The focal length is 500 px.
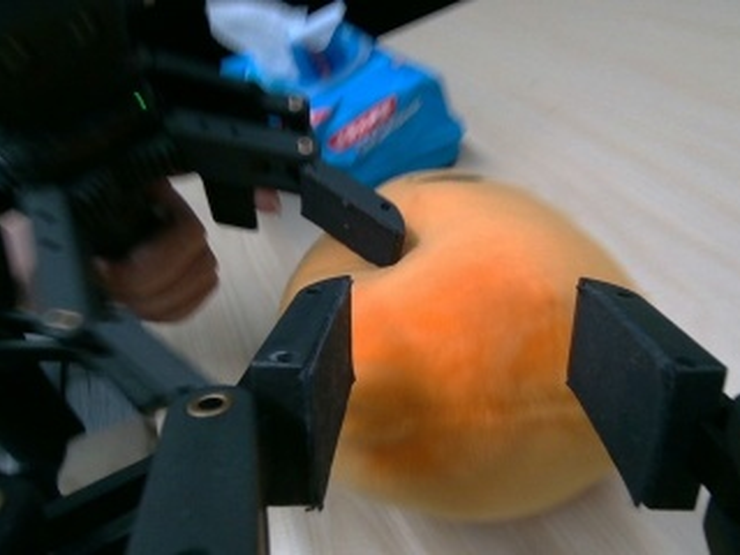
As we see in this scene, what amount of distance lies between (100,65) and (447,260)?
124mm

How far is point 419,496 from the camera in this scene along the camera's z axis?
143mm

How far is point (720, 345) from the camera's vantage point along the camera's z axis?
0.676ft

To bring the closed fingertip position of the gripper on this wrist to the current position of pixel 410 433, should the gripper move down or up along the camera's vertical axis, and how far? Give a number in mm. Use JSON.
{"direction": "down", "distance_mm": 34}

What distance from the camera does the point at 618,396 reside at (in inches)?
3.12

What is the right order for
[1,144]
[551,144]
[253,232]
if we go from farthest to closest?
[253,232], [551,144], [1,144]

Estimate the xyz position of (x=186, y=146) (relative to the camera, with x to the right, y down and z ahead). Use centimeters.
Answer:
(-6.0, -4.3, 17.0)

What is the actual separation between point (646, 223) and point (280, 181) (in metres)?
0.207

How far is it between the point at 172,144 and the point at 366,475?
0.397ft

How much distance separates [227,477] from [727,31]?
1.634 ft

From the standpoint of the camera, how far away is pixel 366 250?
16.3cm

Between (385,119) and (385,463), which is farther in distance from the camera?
(385,119)

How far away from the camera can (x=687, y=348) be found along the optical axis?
69 mm

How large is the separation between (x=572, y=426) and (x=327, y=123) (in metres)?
0.230

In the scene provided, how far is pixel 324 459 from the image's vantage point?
0.257 ft

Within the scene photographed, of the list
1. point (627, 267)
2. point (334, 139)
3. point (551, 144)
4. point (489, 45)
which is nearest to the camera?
point (627, 267)

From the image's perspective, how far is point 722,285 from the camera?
0.226m

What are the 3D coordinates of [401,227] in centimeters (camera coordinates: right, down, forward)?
(1.0, -1.5, 15.3)

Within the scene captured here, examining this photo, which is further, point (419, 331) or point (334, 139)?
point (334, 139)

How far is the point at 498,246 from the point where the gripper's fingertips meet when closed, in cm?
3.5

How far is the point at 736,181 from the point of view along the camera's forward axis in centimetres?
26.7

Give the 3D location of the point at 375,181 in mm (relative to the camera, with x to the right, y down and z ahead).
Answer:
(4, -62, 325)

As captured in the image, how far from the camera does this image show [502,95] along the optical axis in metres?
0.407

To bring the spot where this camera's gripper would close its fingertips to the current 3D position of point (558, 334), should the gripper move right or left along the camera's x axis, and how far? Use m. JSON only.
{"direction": "right", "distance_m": 0.026}

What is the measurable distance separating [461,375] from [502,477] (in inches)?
1.44

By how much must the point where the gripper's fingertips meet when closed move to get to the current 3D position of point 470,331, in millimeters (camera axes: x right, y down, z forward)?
(6, 7, 9)

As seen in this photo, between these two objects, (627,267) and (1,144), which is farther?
(627,267)
